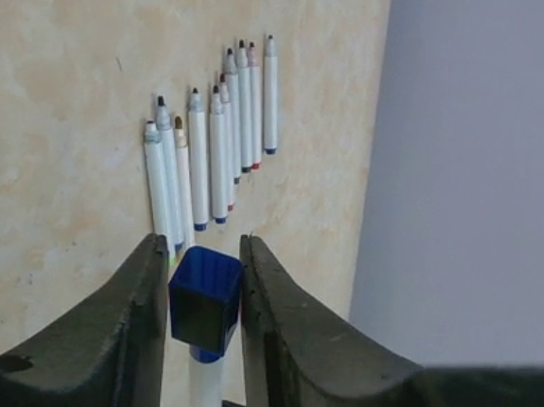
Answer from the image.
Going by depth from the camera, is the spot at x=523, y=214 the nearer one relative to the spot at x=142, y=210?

No.

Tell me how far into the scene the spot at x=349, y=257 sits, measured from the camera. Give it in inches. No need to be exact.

Depth: 29 inches.

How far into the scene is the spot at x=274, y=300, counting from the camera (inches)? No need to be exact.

Maybe 4 inches.

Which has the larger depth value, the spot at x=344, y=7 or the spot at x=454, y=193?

The spot at x=454, y=193 is deeper.

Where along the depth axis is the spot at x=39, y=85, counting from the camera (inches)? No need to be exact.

About 9 inches.

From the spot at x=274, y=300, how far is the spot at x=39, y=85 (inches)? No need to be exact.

7 inches

